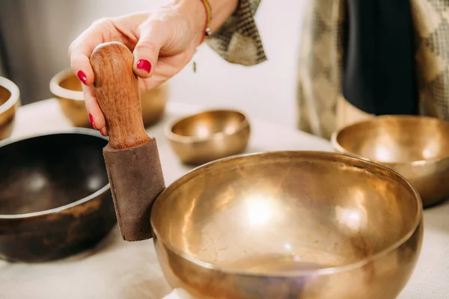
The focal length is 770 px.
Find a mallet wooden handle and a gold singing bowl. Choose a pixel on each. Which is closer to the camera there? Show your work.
Mallet wooden handle: pixel (118, 95), depth ≈ 72.1 cm
Gold singing bowl: pixel (77, 106), depth ≈ 113.1 cm
Comparison: 72.1 < 113.1
Closer: mallet wooden handle
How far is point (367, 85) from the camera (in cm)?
123.7
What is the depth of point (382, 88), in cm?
122.4
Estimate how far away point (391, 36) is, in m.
1.17
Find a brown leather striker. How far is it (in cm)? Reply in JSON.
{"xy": [126, 140], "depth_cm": 72.6}
